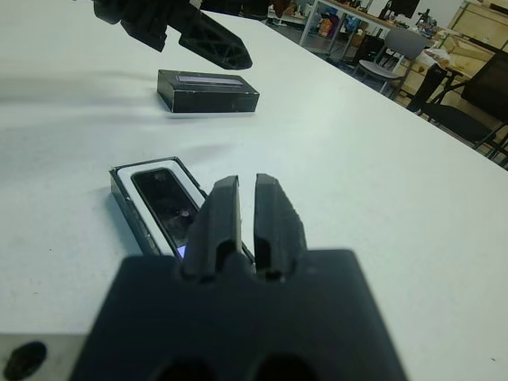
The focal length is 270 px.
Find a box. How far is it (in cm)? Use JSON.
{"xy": [187, 91], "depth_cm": 29.1}
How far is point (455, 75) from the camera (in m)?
2.463
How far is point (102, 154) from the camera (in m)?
0.218
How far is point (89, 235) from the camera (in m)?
0.163
